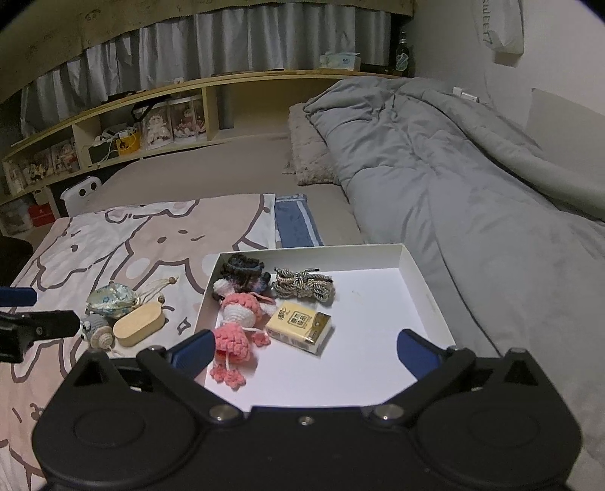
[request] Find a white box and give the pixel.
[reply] (424,287)
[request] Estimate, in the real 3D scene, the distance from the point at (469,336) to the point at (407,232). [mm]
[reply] roughly 225 mm
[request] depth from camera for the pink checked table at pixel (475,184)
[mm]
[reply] I don't see the pink checked table anywhere in the frame.
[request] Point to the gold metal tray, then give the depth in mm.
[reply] I can't spot any gold metal tray.
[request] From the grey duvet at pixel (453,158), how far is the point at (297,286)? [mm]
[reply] About 464 mm.
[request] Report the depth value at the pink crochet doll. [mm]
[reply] The camera is 335 mm from the pink crochet doll.
